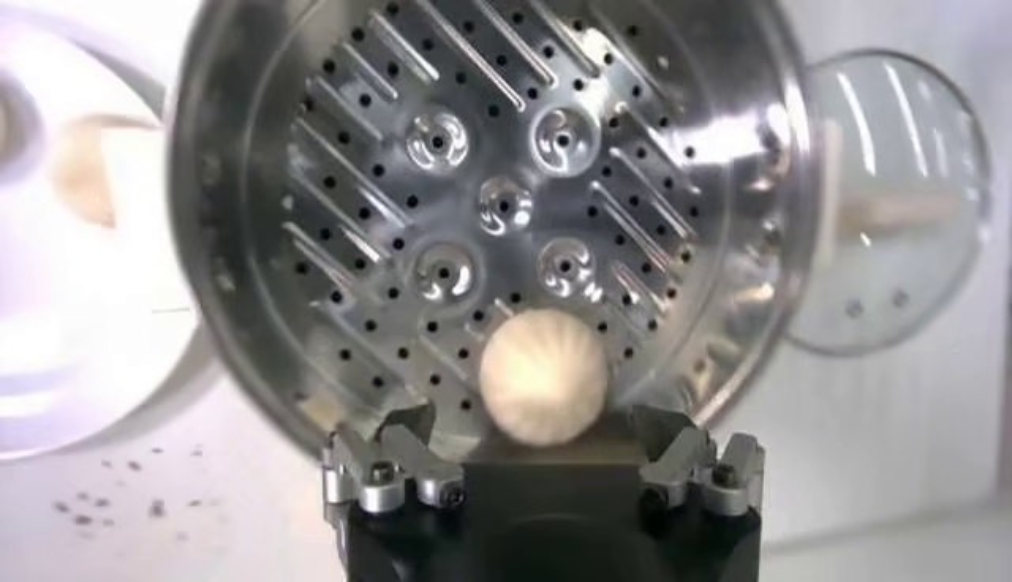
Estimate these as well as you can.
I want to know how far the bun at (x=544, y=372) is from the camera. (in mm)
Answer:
Close to 274 mm.
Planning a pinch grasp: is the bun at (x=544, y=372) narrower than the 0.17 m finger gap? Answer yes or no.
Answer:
Yes
